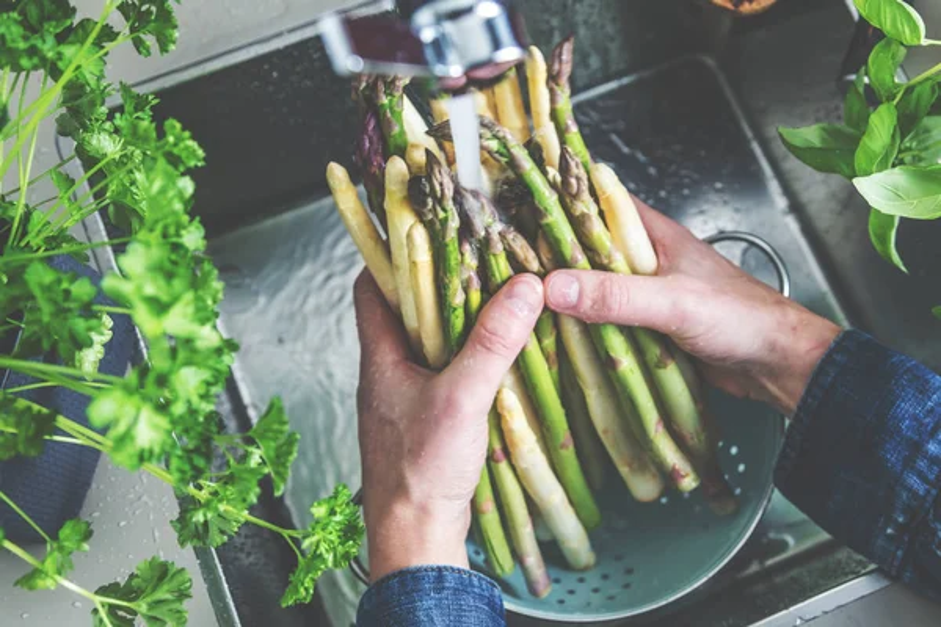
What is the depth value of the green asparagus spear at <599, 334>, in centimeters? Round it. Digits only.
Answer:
68
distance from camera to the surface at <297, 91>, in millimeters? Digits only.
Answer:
740
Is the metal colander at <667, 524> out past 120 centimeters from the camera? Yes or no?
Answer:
no
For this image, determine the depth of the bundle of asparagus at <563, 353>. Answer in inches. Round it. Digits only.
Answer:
28
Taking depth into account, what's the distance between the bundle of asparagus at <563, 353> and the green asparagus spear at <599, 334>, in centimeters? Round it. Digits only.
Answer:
3
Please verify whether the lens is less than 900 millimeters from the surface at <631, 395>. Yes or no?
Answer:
yes
